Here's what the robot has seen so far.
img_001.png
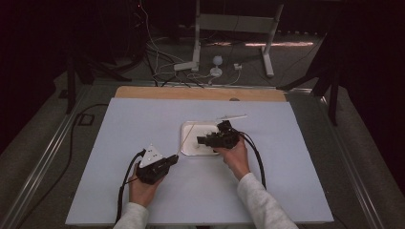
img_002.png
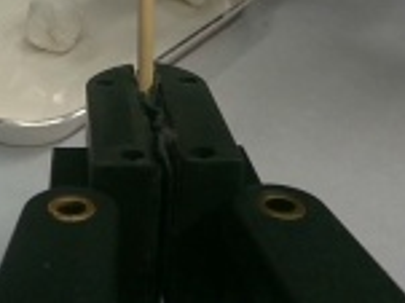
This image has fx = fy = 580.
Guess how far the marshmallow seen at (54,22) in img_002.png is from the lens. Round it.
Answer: 0.22 m
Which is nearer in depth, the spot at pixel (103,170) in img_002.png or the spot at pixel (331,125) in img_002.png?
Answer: the spot at pixel (103,170) in img_002.png
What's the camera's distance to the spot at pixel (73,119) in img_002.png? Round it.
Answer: 0.18 m
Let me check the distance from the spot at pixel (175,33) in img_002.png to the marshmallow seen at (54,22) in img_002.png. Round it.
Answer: 0.05 m
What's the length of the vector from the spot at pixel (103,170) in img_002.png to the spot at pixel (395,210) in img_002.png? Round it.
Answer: 0.15 m
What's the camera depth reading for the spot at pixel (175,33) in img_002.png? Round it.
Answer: 0.24 m
